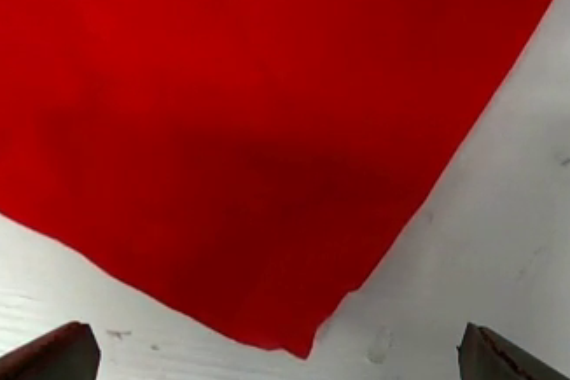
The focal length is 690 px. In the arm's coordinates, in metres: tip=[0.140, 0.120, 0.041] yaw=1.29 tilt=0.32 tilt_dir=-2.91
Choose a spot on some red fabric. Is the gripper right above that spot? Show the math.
Red fabric: pixel (207, 56)
Going straight down, the gripper lands at: (301, 262)
Error right in the image ≈ -0.021 m
Error up in the image ≈ 0.051 m
Image right, in the arm's axes = (cos(yaw), sin(yaw)) = (cos(1.29), sin(1.29)) = (0.277, 0.961)
Image up, in the arm's axes = (-sin(yaw), cos(yaw)) = (-0.961, 0.277)
Move = error right × image right + error up × image up = -0.021 × (0.277, 0.961) + 0.051 × (-0.961, 0.277) = (-0.055, -0.006) m
Target = tip + move = (0.140, 0.120) + (-0.055, -0.006) = (0.085, 0.114) m
Distance to move = √((-0.055)² + (-0.006)²) = 0.055 m
Lined up (within 0.02 m)? 0.055 ≥ 0.02, so no
